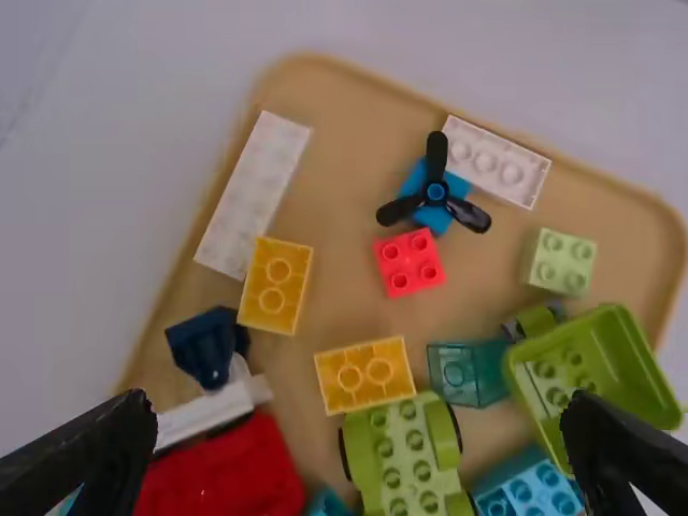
From this vantage point, how far off is the bucket located at (602, 360)? Roughly is fine.
Answer: 22 cm
How far does the camera sit from the square block located at (410, 262)? Roughly is fine.
Answer: 23 cm
Compute the depth of the propeller located at (436, 192) in camera coordinates. Roughly is fine.
Answer: 22 cm
Let me know whether pixel (349, 191) is farther from the camera than 10 cm. Write 1 for yes and 0 for no.
Answer: 1
How far is the bucket located at (602, 360) located from the square block located at (410, 262)? Roughly is fine.
Answer: 11 cm
Depth reading at pixel (34, 23)? Roughly is fine.
Answer: 26 cm
How much further away from here is pixel (341, 174) than pixel (670, 419)? Roughly is fine.
Answer: 6 cm
